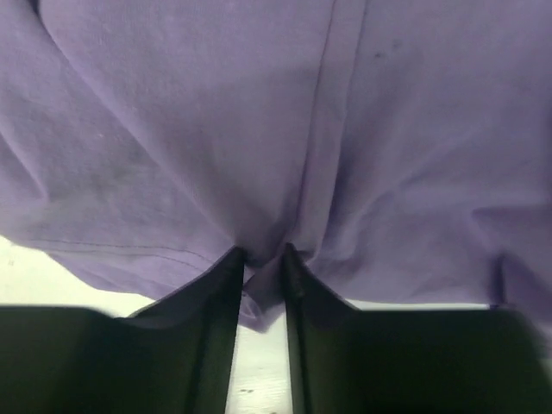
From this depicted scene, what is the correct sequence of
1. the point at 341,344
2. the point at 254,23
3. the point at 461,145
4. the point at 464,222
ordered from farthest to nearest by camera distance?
1. the point at 464,222
2. the point at 461,145
3. the point at 254,23
4. the point at 341,344

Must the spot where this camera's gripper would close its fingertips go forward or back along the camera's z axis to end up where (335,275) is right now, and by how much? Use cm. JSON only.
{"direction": "forward", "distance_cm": 2.6}

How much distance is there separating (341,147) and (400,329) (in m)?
0.118

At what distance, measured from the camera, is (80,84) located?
0.430 feet

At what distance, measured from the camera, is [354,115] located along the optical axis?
0.454 ft

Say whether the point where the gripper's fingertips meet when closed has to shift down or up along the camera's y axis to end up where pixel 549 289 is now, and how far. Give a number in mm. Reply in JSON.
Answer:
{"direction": "down", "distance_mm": 21}

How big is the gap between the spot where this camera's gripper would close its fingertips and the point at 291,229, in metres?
0.016

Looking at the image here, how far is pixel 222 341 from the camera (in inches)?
3.07

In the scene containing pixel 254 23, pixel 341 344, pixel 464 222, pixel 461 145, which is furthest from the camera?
pixel 464 222

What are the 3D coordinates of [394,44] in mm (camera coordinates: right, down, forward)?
(45, -62, 126)

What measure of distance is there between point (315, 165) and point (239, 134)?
0.111ft

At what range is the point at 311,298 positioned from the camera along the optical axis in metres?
0.086

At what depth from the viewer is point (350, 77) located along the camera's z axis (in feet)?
0.428

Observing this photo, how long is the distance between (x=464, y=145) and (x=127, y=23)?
0.142m

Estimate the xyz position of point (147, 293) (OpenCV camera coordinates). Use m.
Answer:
(-0.074, 0.048, 0.193)

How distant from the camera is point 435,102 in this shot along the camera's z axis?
137 mm

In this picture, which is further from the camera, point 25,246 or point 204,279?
point 25,246

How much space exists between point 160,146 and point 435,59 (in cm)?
11.3

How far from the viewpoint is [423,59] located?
0.129 metres

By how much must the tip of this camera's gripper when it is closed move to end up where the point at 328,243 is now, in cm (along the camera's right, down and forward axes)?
(3.1, -0.1, 1.2)

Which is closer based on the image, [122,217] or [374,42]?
[374,42]

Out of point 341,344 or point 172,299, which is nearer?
point 341,344

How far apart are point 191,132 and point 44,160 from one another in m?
0.063

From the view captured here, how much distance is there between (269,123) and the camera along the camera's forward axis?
13.8 centimetres

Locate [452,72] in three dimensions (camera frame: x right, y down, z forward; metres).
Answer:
(0.069, -0.054, 0.132)

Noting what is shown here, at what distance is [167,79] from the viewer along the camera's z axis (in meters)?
0.128

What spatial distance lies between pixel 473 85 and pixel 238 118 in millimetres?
96
